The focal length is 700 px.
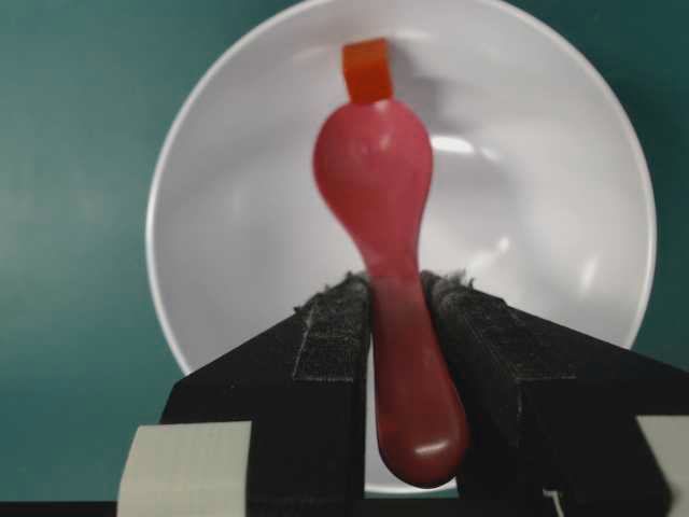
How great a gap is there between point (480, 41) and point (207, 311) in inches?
5.13

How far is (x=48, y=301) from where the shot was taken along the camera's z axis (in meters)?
0.312

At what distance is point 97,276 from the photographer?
30.8 cm

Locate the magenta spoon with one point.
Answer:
(377, 184)

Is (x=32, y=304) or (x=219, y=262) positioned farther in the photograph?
(x=32, y=304)

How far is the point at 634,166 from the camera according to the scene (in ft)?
0.684

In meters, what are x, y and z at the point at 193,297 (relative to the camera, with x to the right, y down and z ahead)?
(-0.050, 0.010, 0.239)

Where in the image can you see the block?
(367, 70)

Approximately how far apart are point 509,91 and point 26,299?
0.737 ft

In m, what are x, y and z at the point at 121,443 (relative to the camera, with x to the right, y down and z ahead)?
(-0.095, 0.076, 0.304)

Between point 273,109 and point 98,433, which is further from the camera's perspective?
point 98,433

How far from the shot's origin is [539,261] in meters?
0.249

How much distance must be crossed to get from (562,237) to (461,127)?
0.059 meters

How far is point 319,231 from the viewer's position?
0.911ft

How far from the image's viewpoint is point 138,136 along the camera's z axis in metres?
0.307

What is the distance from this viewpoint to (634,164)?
0.208 m

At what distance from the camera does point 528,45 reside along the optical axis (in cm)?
22.4

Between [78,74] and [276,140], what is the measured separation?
0.112 m

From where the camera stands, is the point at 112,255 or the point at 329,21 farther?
the point at 112,255
